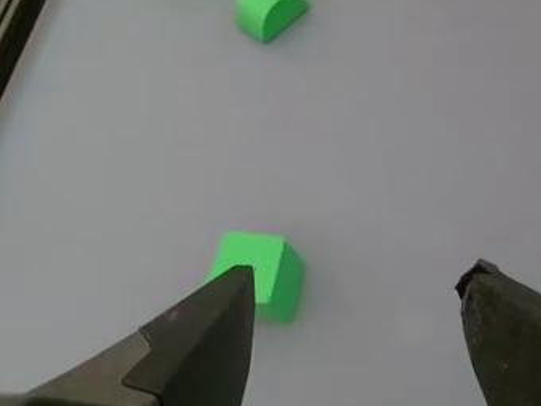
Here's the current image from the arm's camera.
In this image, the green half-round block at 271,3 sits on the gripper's left.
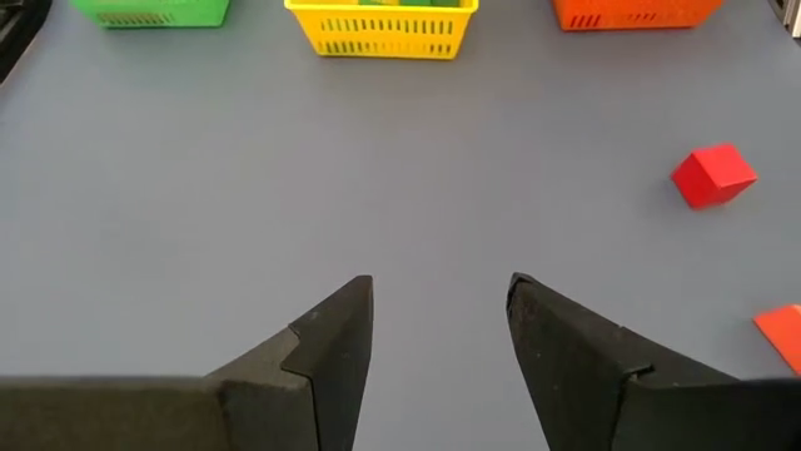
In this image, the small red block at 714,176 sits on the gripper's right.
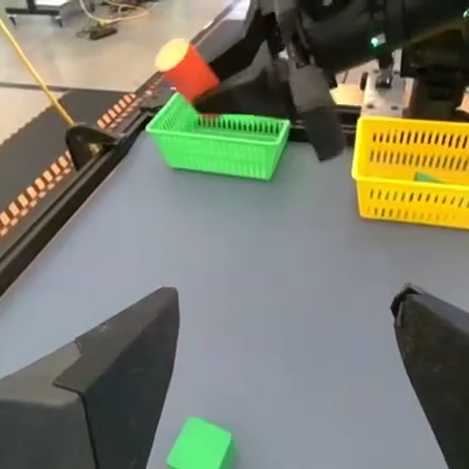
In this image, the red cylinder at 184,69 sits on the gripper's left.
